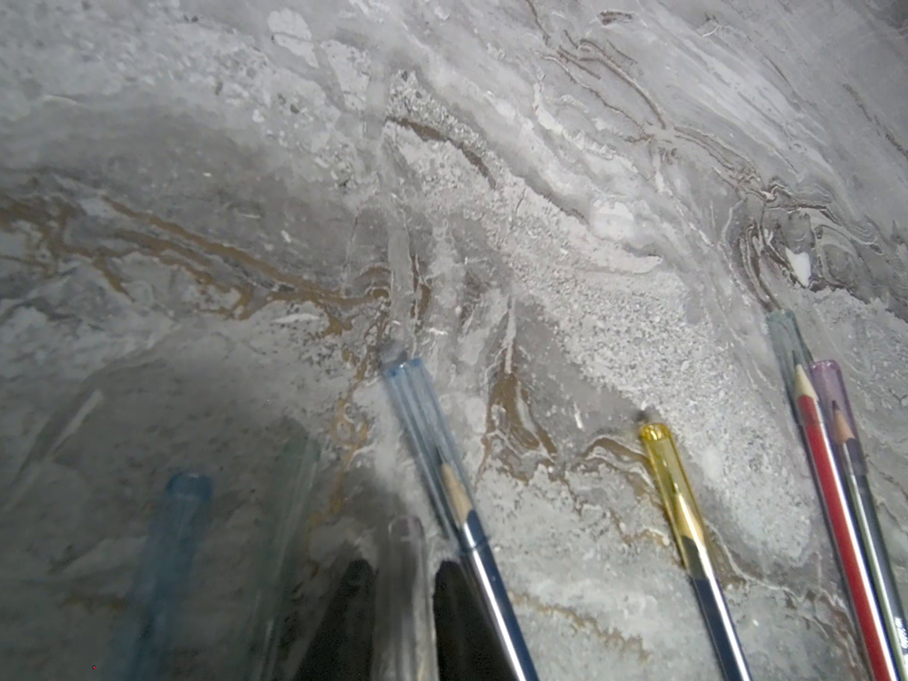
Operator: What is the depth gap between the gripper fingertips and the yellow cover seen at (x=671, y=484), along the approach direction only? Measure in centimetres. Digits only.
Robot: 4
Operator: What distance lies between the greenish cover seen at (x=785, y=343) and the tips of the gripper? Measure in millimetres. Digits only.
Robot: 197
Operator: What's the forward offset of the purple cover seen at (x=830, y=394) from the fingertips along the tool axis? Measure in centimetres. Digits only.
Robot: 9
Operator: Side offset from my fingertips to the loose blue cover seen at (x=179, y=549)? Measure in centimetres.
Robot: left: 4
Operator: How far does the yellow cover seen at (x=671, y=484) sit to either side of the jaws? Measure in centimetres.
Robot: right: 9
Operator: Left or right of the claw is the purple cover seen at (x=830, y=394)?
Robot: right
